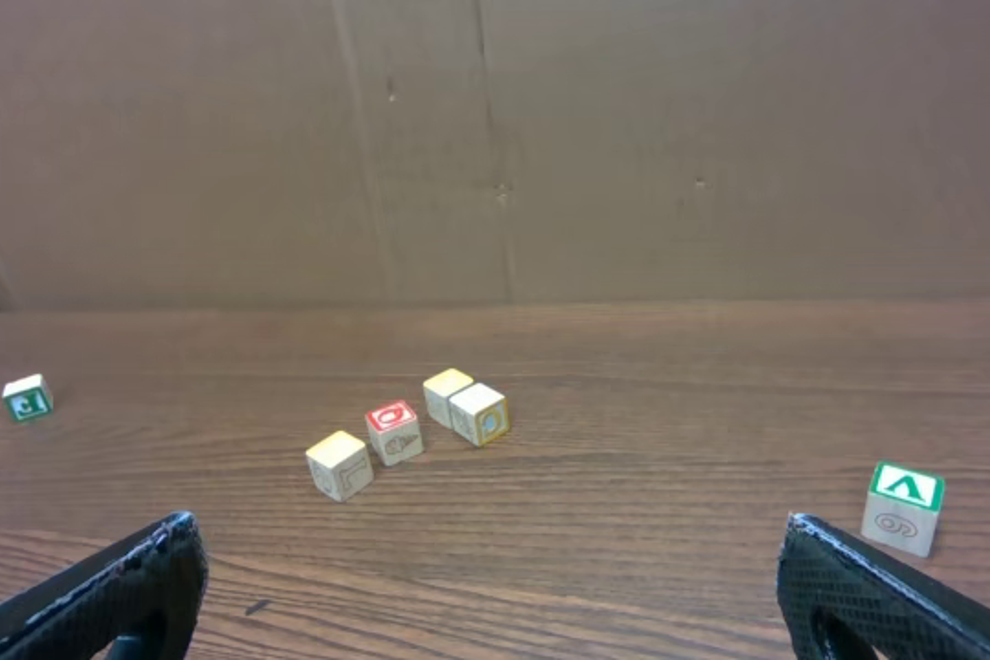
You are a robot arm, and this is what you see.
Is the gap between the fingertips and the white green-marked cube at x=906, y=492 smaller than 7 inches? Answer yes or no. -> no
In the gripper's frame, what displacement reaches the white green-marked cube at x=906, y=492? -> 8.0 inches to the right, 4.7 inches down, 6.2 inches forward
